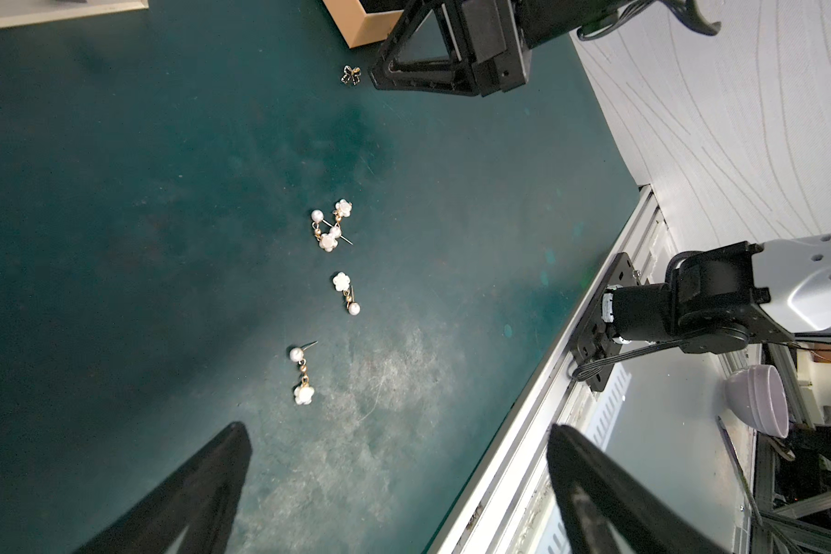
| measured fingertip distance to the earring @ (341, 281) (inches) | 5.2 |
